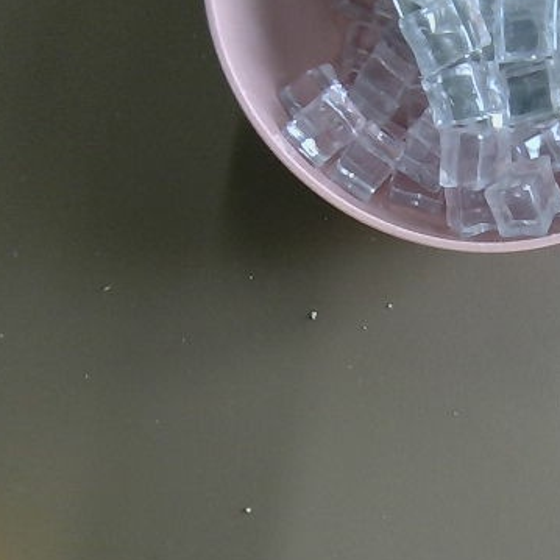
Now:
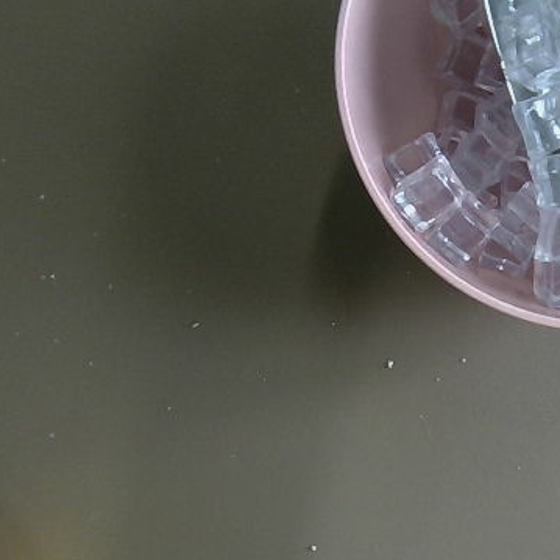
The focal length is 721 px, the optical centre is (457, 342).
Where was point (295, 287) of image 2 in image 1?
[209, 242]
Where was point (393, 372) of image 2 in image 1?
[318, 323]
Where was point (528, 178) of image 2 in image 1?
[427, 101]
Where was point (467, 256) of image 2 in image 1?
[372, 189]
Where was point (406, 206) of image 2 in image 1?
[304, 141]
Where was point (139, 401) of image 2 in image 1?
[55, 371]
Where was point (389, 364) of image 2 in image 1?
[312, 315]
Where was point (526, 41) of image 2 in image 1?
out of view
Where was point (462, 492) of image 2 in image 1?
[399, 442]
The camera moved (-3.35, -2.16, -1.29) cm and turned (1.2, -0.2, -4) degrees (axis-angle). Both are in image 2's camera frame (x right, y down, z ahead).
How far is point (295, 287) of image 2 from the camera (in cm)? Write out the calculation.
Same point in image 1: (209, 242)
Lens distortion: small
With the camera's turn undone = (209, 242) rotated by (-1.2, 0.2, 4) degrees = (220, 241)
Disparity in x = 220 - 295 = -75 px
Pixels from centre = 220 - 457 = -237 px
Depth = (focal length * move right - pixels from centre * move ahead) / disparity = (721 * (-3.35) - (-237) * (-1.29)) / (-75) = (-2415.35 - 305.73) / (-75) = -2721.08 / (-75) = 36.3 cm
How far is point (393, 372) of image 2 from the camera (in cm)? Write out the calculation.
Same point in image 1: (318, 323)
Lens distortion: small
With the camera's turn undone = (318, 323) rotated by (-1.2, 0.2, 4) degrees = (322, 329)
Disparity in x = 322 - 393 = -71 px
Pixels from centre = 322 - 457 = -135 px
Depth = (focal length * move right - pixels from centre * move ahead) / disparity = (721 * (-3.35) - (-135) * (-1.29)) / (-71) = (-2415.35 - 174.15) / (-71) = -2589.5 / (-71) = 36.5 cm
